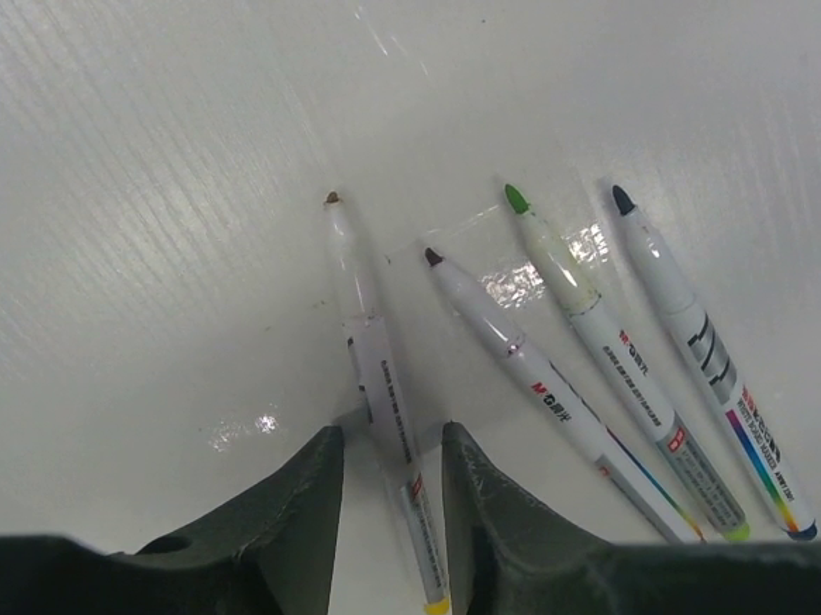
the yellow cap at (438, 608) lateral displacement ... Right: 1.3 cm.
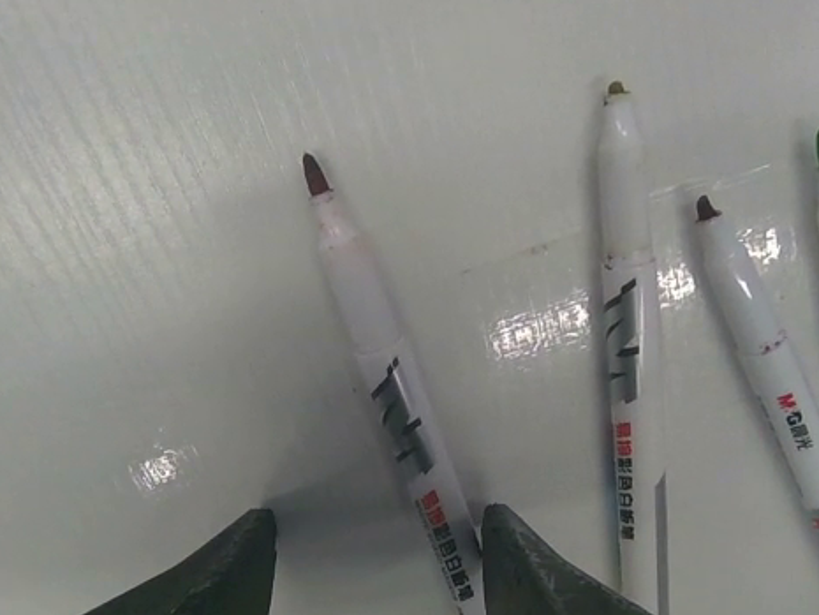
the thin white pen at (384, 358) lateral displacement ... Right: 0.2 cm.
